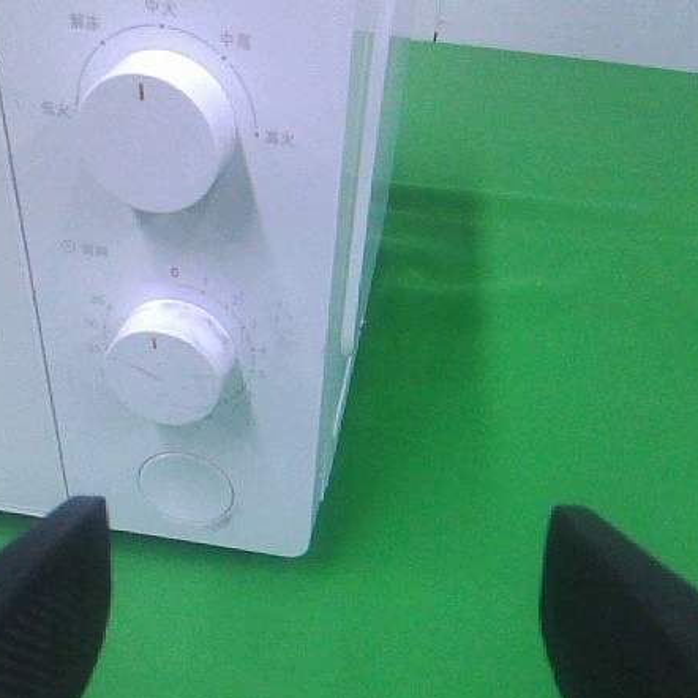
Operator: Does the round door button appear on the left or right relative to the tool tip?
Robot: left
